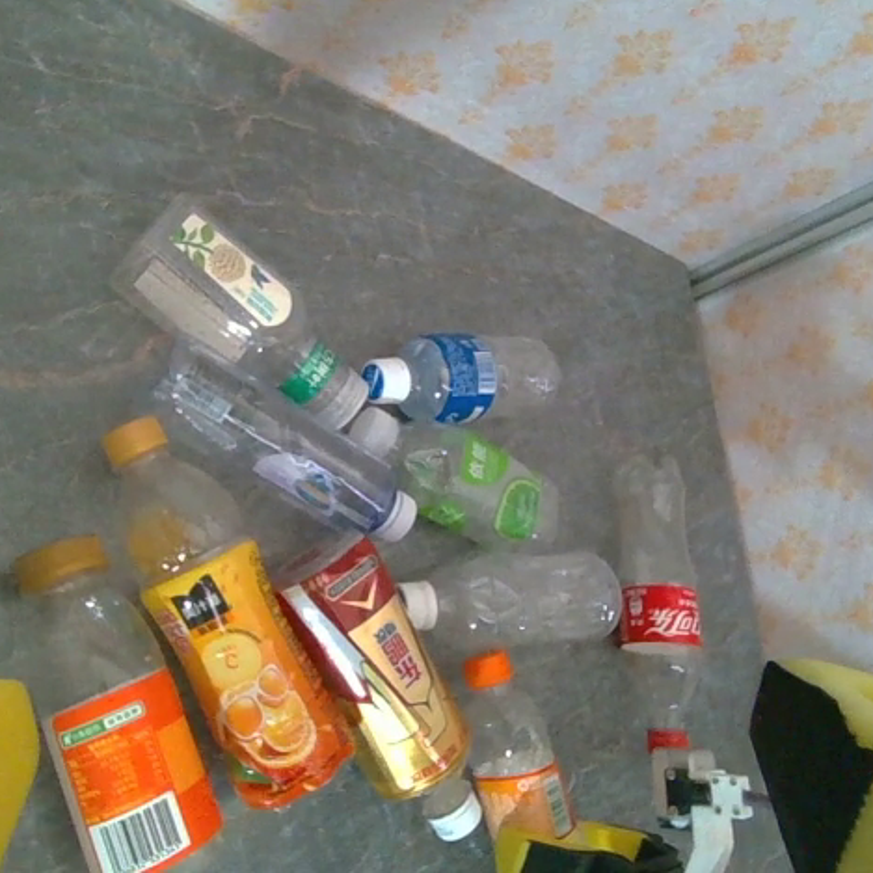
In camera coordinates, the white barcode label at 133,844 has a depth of 0.30 metres.
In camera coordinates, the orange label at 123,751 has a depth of 0.31 metres.
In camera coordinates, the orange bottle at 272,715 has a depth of 0.35 metres.
